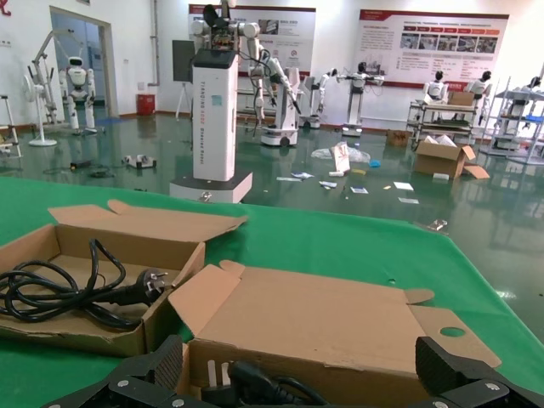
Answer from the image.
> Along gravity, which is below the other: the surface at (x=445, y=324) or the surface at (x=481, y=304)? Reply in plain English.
The surface at (x=481, y=304) is lower.
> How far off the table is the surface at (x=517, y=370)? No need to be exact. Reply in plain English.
Its height is 0 millimetres.
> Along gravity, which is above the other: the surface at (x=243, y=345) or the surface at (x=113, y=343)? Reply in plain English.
The surface at (x=243, y=345) is higher.
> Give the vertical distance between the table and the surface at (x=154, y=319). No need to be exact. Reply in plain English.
It's 35 millimetres up.
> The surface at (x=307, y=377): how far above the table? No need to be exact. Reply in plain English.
Its height is 32 millimetres.
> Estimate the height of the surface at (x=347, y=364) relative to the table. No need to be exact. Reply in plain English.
Its height is 47 millimetres.
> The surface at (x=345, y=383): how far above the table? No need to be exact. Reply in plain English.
It's 33 millimetres up.
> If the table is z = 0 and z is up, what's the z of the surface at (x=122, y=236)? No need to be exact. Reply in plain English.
Its height is 40 millimetres.
